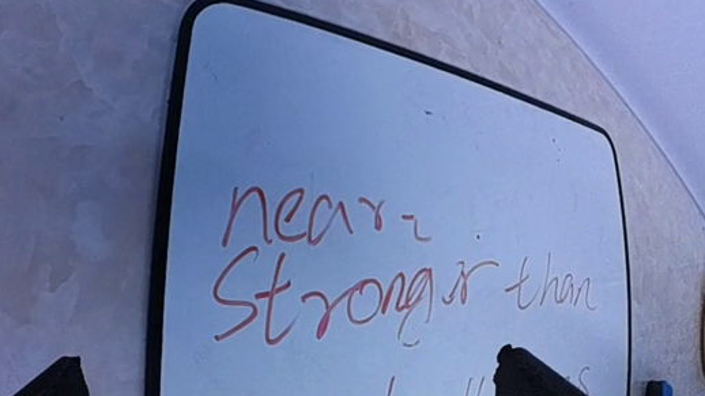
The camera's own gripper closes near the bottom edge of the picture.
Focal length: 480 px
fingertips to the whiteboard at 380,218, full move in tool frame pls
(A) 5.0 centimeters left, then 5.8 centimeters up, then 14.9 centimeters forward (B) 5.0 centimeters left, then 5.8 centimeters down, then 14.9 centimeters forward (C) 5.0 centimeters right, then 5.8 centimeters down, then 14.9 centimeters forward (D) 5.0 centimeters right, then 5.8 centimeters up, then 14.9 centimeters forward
(C)

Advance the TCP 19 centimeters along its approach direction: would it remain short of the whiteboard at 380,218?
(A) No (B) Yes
(A)

